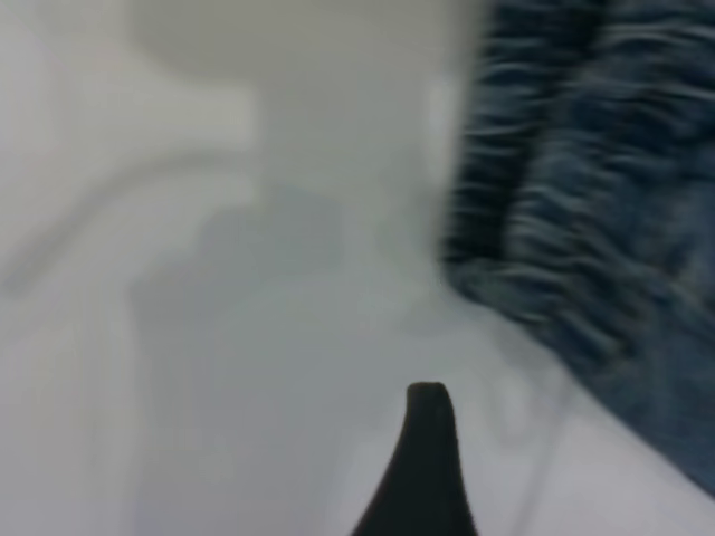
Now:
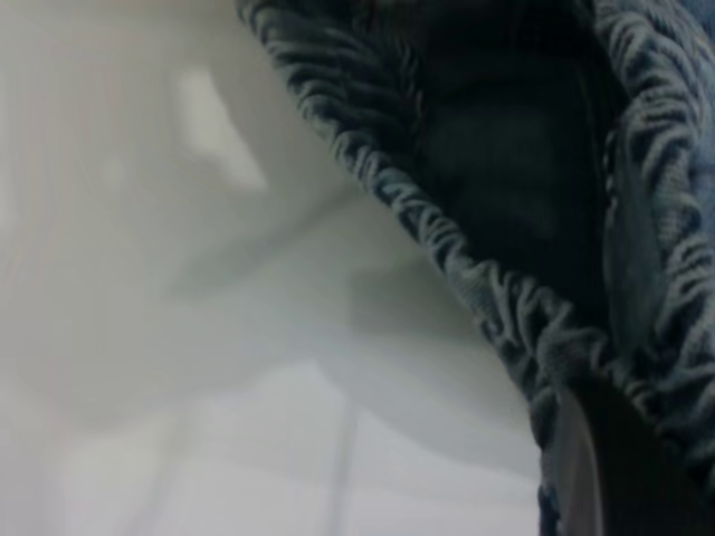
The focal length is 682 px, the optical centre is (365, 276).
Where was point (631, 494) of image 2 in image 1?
on the gripper
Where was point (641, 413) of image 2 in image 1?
on the gripper
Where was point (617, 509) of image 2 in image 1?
on the gripper
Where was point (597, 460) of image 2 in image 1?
on the gripper
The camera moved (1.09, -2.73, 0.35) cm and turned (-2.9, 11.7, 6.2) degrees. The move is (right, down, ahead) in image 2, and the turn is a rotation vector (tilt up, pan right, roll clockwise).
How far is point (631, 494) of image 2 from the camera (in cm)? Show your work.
Same point in image 1: it moves with the camera, so can't triangulate
Depth ≈ 9.0 cm
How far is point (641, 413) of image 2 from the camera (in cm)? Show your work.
Same point in image 1: it moves with the camera, so can't triangulate
Depth ≈ 11.3 cm
